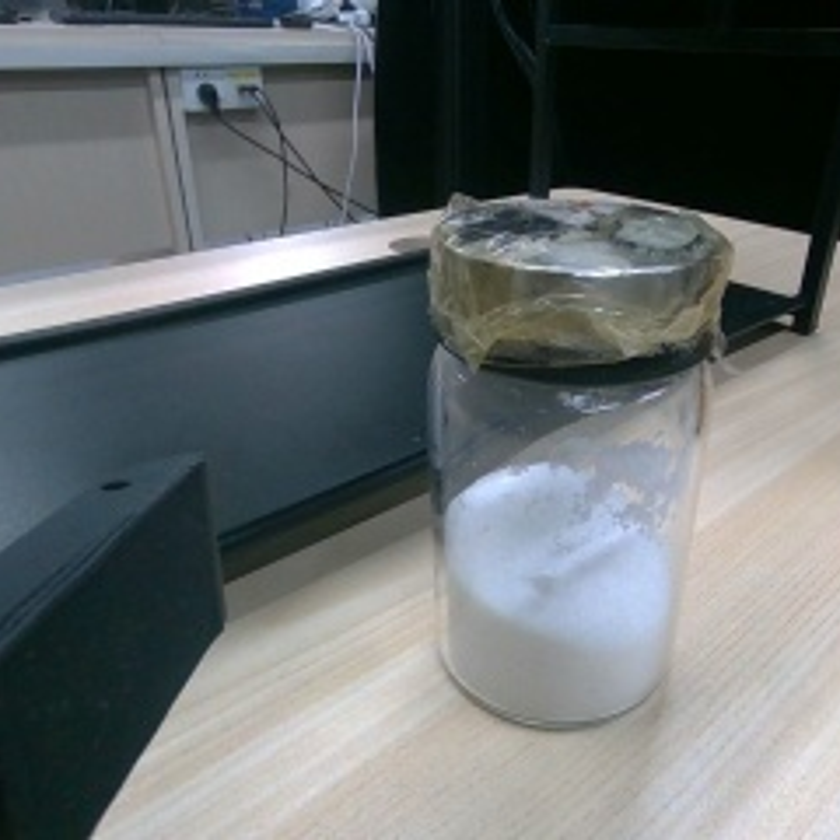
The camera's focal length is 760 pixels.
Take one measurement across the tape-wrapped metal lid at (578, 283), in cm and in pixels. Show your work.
Physical size ≈ 5.9 cm
Opposite edges: (432, 283), (726, 283)
Apparent size = 726 - 432 = 294 px
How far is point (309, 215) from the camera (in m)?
1.804
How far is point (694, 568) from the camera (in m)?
0.241
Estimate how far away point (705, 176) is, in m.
1.273
